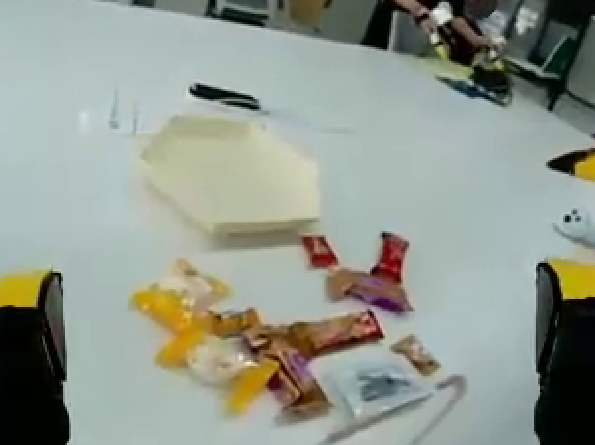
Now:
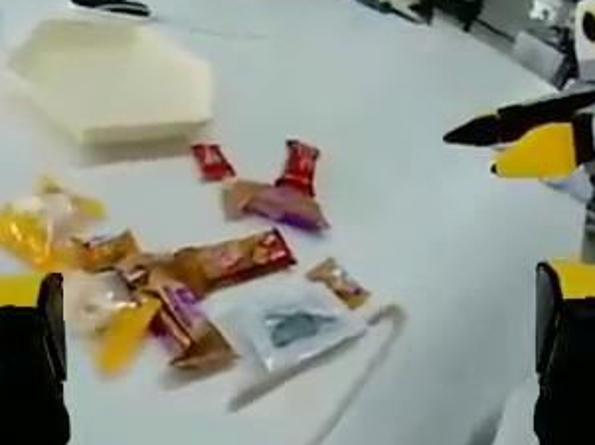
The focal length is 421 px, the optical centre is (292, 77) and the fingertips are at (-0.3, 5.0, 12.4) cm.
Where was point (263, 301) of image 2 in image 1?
[356, 366]
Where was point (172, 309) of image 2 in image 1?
[288, 369]
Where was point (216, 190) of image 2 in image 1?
[321, 276]
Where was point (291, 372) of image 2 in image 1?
[372, 421]
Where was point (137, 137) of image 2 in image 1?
[257, 229]
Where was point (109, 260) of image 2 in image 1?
[237, 329]
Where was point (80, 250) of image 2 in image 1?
[213, 320]
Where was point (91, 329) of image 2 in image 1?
[224, 380]
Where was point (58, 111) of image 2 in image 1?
[191, 204]
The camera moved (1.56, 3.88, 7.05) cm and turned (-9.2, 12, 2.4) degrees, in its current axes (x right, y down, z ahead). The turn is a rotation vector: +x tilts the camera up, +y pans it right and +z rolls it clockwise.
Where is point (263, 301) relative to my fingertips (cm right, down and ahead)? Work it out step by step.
Match in image 1: (356, 366)
Lens distortion: too large to triangulate
Depth by eye ~ 24.0 cm
Right of the camera ~ -1.8 cm
Down from the camera ~ 14.3 cm
From the fingertips = (right, down, depth) - fingertips = (-1.8, 14.3, 24.0) - (-0.3, 5.0, 12.4) = (-1.5, 9.3, 11.6) cm
Is that point where the fingertips would close? no
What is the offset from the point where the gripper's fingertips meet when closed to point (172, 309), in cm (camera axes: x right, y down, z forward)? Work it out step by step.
Match in image 1: (288, 369)
Lens distortion: too large to triangulate
Depth by eye ~ 19.1 cm
Right of the camera ~ -6.3 cm
Down from the camera ~ 12.2 cm
From the fingertips = (right, down, depth) - fingertips = (-6.3, 12.2, 19.1) - (-0.3, 5.0, 12.4) = (-6.0, 7.2, 6.7) cm
Is that point where the fingertips would close? no
